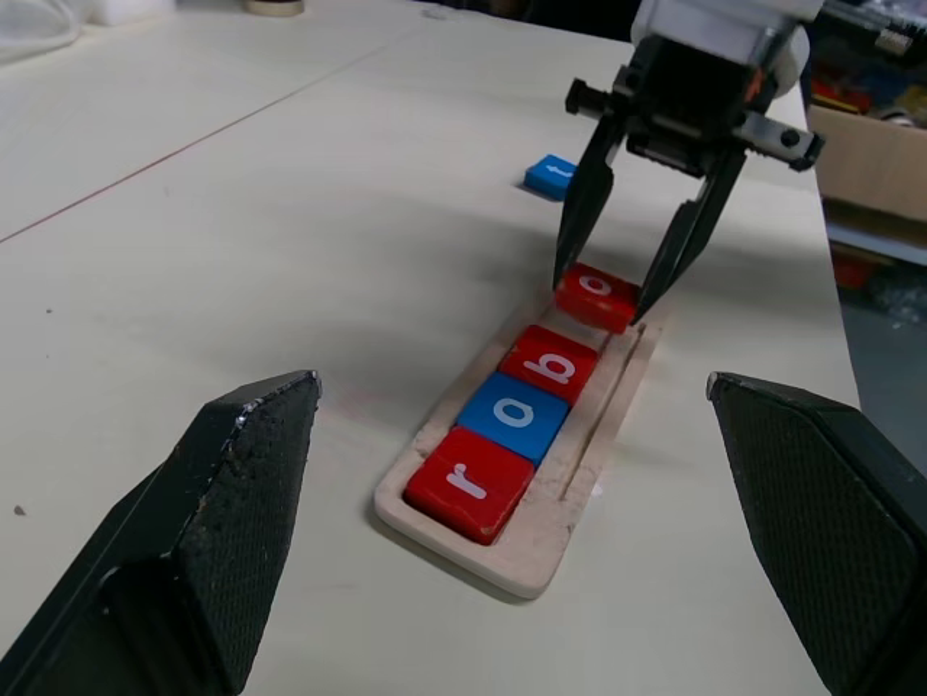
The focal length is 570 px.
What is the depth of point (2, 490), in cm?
16.5
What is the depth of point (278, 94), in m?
0.425
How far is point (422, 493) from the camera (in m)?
0.172
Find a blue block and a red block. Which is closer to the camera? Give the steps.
Blue block: at (510, 412), depth ≈ 20.0 cm
Red block: at (468, 486), depth ≈ 17.5 cm
Comparison: 17.5 < 20.0
Closer to the camera: red block
